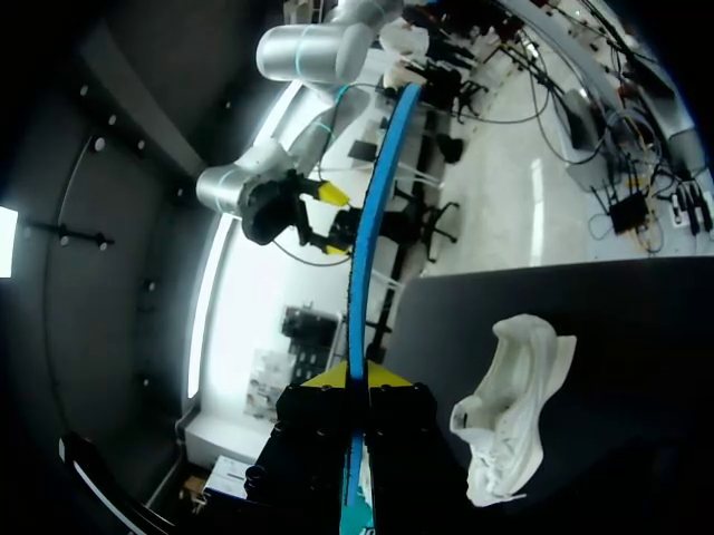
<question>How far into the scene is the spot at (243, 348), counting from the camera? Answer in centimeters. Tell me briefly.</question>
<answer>291 cm, roughly.</answer>
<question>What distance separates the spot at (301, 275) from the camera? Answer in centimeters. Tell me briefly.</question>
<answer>Roughly 303 cm from the viewpoint.</answer>
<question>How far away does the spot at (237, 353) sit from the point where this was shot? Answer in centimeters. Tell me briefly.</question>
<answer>Roughly 289 cm from the viewpoint.</answer>
